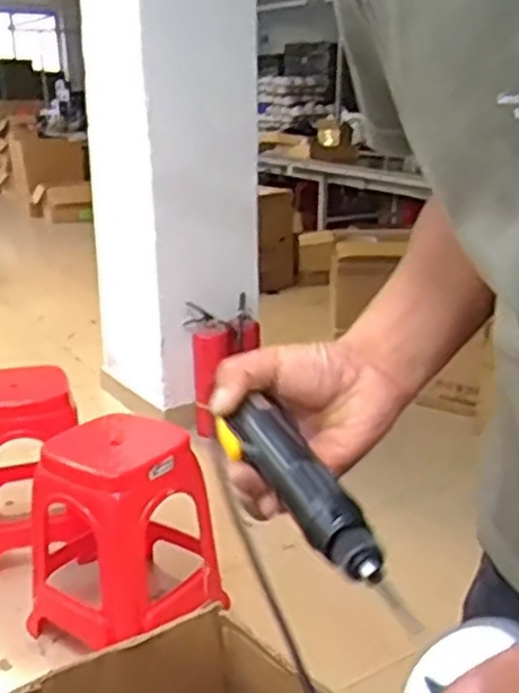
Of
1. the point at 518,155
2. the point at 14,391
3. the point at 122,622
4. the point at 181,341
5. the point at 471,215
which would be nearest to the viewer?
the point at 518,155

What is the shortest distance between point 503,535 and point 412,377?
20.1 centimetres

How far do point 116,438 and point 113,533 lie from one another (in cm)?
21.4

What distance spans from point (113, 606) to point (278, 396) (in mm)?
1260

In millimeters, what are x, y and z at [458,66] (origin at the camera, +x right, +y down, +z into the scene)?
(103, -145, 402)

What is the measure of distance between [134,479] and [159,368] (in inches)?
46.41

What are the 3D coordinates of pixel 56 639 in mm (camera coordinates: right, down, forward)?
(-450, 652, 1697)

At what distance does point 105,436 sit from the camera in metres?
1.683

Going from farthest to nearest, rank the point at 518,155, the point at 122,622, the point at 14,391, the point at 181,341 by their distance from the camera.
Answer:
1. the point at 181,341
2. the point at 14,391
3. the point at 122,622
4. the point at 518,155

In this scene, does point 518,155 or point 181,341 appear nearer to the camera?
point 518,155

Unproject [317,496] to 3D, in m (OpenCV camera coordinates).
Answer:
(0.030, 0.078, 0.399)

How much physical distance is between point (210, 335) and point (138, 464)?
1.022 m

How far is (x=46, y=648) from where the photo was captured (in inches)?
66.67

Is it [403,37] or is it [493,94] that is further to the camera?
[403,37]

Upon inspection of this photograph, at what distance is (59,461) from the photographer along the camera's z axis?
1.599m

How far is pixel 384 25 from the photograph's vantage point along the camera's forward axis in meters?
0.475

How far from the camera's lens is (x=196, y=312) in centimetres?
266.0

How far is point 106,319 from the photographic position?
291.8cm

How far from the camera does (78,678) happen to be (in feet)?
2.398

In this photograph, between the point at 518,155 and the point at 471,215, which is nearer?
the point at 518,155

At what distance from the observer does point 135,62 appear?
2586mm

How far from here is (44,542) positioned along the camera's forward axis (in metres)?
1.714

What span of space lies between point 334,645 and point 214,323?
1235mm
